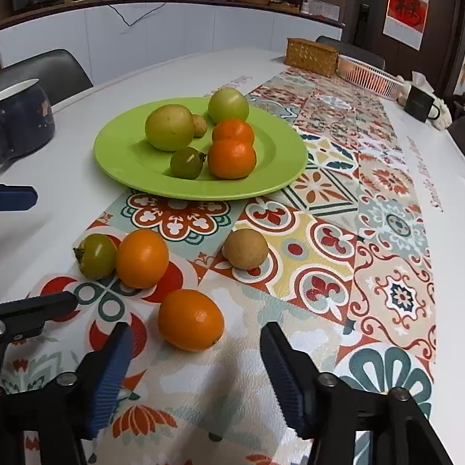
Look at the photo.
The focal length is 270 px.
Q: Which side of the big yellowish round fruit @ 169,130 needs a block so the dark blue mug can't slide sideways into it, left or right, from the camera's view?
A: Left
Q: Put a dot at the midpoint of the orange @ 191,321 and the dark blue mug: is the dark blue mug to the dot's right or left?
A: Left
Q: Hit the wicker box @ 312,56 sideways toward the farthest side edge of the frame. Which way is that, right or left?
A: Left
